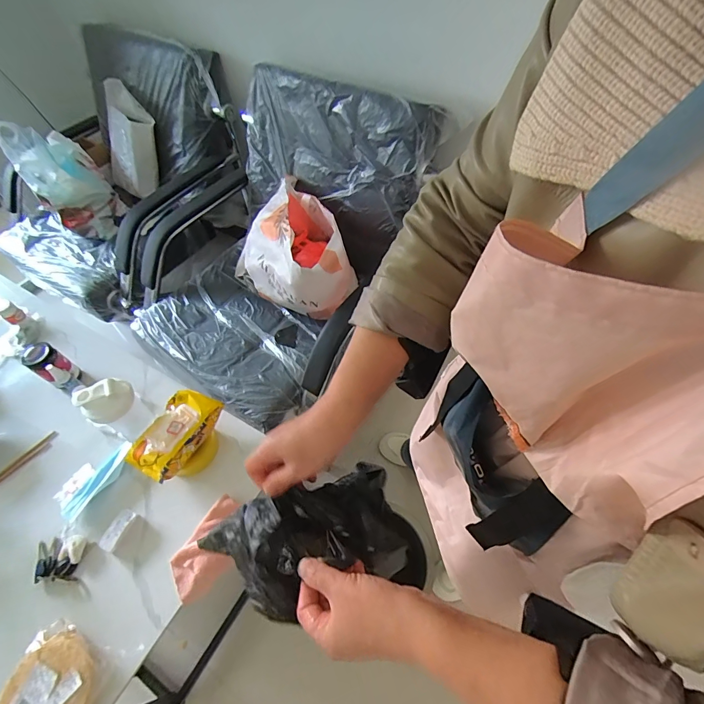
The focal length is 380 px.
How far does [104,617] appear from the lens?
0.67 meters

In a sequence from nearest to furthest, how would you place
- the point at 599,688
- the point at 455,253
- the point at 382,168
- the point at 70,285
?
1. the point at 599,688
2. the point at 455,253
3. the point at 382,168
4. the point at 70,285

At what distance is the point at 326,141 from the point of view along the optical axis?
99.6 centimetres

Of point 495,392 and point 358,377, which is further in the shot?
point 358,377

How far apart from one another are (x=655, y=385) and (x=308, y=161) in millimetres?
1057

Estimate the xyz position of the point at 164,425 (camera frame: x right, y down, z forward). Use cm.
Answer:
(-38.4, 14.9, 78.2)

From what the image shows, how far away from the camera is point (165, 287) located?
141.0 centimetres

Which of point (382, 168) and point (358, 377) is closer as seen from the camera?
point (358, 377)

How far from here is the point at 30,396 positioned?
1.03 meters

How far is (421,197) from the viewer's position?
13.13 inches

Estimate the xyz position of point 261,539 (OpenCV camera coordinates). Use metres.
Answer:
(-0.087, 0.179, 0.366)

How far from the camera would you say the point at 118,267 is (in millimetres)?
1246

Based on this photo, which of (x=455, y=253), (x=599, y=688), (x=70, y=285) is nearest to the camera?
(x=599, y=688)

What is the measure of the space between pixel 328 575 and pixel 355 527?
0.05m

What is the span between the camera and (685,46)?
0.496ft

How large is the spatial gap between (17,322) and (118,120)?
2.569ft

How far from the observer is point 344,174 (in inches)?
39.96

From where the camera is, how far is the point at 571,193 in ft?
0.74

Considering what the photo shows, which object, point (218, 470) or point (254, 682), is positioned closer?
point (218, 470)

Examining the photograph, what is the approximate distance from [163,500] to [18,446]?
48.8 centimetres

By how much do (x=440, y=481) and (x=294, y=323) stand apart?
60.7cm

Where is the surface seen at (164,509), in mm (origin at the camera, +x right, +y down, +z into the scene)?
(-382, 320, 780)

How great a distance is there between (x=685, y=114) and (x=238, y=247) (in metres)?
1.25
